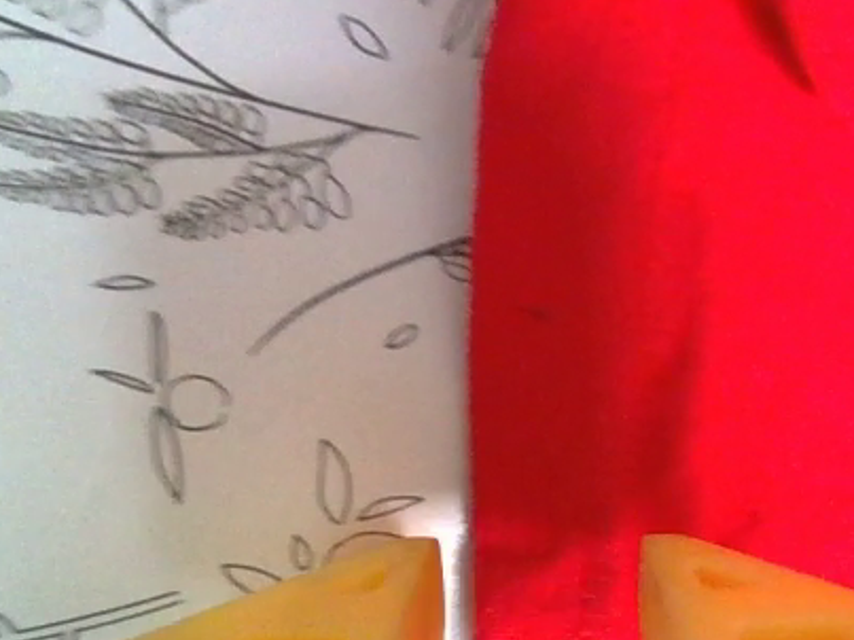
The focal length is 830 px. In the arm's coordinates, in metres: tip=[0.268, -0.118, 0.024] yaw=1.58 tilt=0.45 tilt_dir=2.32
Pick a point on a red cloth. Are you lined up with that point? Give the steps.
Red cloth: at (838, 249)
Where the gripper would land: (533, 560)
Error right in the picture: about 0.035 m
Error up in the picture: about 0.035 m
Picture right, in the arm's axes = (cos(yaw), sin(yaw)) = (cos(1.58), sin(1.58)) = (-0.009, 1.000)
Picture up, in the arm's axes = (-sin(yaw), cos(yaw)) = (-1.000, -0.009)
Move = error right * picture right + error up * picture up = 0.035 * (-0.009, 1.000) + 0.035 * (-1.000, -0.009) = (-0.035, 0.035) m
Goal = tip + move = (0.268, -0.118) + (-0.035, 0.035) = (0.233, -0.083) m
Distance to move = sqrt((-0.035)^2 + 0.035^2) = 0.049 m
Lined up (within 0.02 m)? 0.049 >= 0.02, so no
